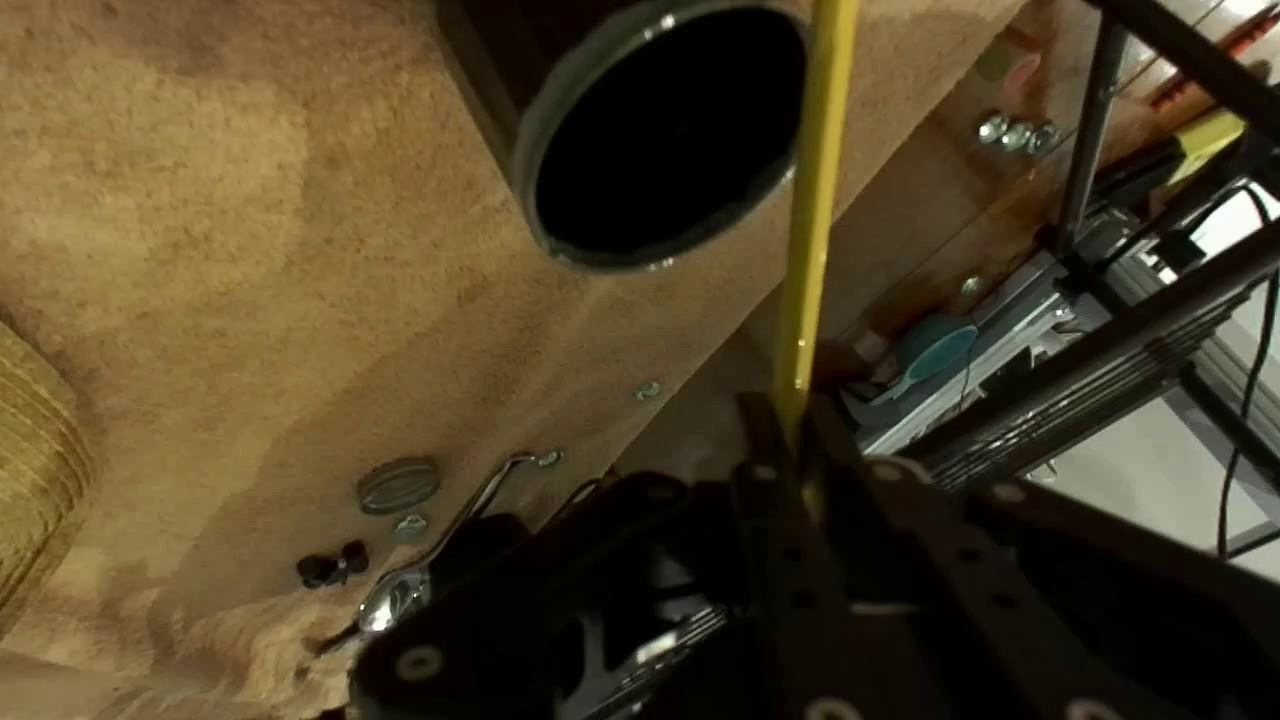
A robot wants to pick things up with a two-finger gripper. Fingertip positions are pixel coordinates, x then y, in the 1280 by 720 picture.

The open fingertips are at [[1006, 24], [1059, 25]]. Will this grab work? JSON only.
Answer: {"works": false, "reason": "misses"}

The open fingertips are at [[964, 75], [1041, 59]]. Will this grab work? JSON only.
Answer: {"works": true}

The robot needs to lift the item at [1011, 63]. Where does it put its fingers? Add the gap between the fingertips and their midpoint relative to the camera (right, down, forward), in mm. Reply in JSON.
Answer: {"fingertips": [[962, 91], [1059, 20]], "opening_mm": 48, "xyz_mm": [165, -138, 331]}

